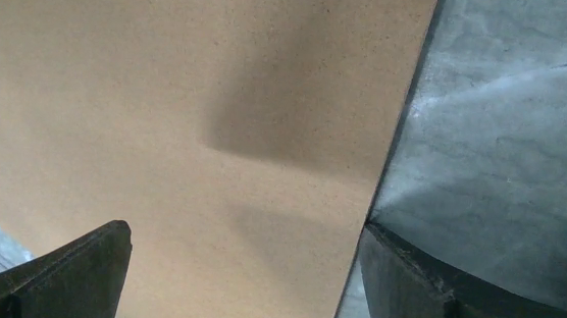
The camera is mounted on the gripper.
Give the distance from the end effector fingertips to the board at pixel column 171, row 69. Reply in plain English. The board at pixel column 171, row 69 lies roughly 6.5cm from the fingertips.
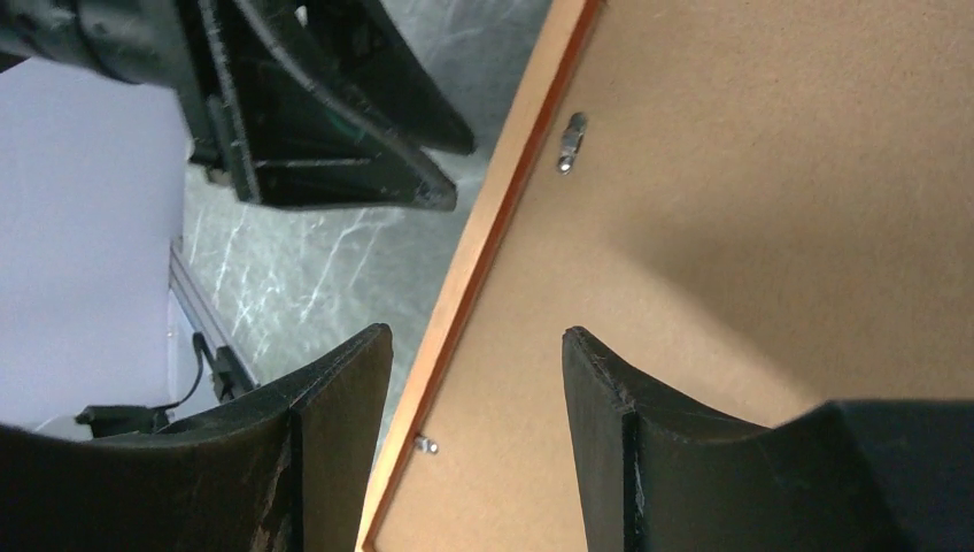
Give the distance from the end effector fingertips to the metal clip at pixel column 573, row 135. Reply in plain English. The metal clip at pixel column 573, row 135 lies roughly 9.0cm from the fingertips.
